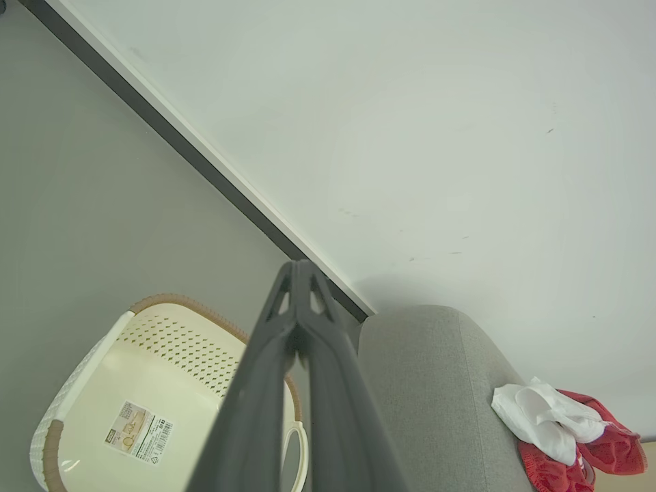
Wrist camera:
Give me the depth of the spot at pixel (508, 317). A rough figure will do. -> Its depth is about 36 in.
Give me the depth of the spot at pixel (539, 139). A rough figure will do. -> Its depth is about 24 in.
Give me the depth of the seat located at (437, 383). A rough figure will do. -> Its depth is about 24 in.
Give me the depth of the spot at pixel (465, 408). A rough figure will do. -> Its depth is about 22 in.
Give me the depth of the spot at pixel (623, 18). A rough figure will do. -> Its depth is about 19 in.
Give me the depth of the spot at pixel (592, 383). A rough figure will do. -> Its depth is about 42 in.
